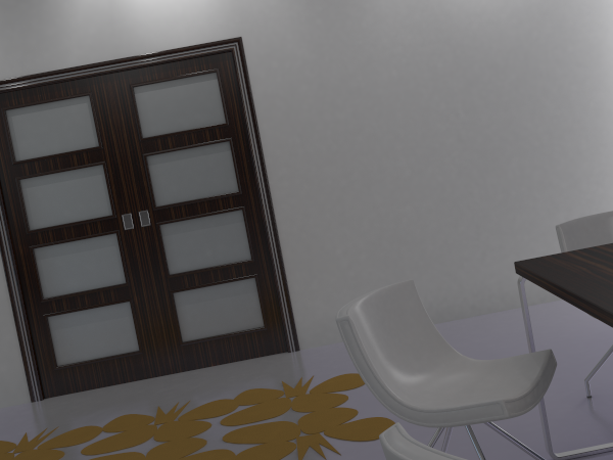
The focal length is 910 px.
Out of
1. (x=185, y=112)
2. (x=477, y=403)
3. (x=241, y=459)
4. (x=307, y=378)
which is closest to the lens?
(x=477, y=403)

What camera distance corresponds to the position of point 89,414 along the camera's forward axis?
5.38 metres

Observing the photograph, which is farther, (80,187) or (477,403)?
(80,187)

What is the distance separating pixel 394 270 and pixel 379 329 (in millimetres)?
2723

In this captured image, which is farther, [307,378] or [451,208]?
[451,208]

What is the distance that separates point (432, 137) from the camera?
5847 millimetres

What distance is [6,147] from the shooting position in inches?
226

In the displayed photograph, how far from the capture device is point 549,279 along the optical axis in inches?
121

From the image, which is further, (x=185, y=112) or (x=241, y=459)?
(x=185, y=112)

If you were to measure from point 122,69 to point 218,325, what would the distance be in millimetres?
1763

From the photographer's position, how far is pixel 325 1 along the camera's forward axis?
5.72 metres

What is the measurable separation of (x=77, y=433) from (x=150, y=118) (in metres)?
2.00

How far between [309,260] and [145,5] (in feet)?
6.34

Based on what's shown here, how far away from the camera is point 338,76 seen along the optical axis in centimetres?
577

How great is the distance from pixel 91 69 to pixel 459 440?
10.8 feet

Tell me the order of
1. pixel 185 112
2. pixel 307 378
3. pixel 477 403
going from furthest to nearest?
pixel 185 112, pixel 307 378, pixel 477 403

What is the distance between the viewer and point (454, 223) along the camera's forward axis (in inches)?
233

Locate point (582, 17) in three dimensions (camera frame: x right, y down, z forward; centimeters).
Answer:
(179, -137, 581)

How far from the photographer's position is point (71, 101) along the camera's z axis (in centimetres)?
575

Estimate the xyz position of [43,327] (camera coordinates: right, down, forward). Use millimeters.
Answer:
(-1695, 626, 5876)

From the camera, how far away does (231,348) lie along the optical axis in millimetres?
5954

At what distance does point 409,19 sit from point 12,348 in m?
3.30

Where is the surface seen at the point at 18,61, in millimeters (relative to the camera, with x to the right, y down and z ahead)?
(-1818, -1061, 5665)
